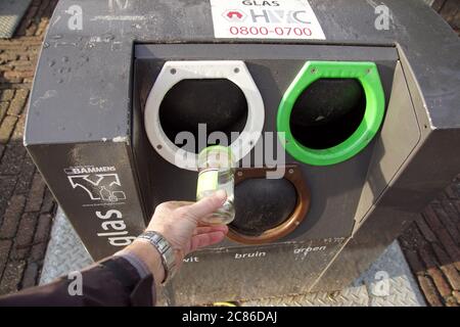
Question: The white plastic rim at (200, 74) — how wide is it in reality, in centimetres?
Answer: 27.3 centimetres

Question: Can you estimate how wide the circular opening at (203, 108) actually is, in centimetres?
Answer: 21.2 centimetres

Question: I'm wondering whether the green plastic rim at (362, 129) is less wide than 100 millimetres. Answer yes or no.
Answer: no

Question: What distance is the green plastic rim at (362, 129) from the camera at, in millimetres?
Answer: 1443 millimetres

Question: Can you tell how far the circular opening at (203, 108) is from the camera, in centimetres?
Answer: 139.8 centimetres

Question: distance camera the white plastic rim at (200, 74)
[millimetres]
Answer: 1320 millimetres

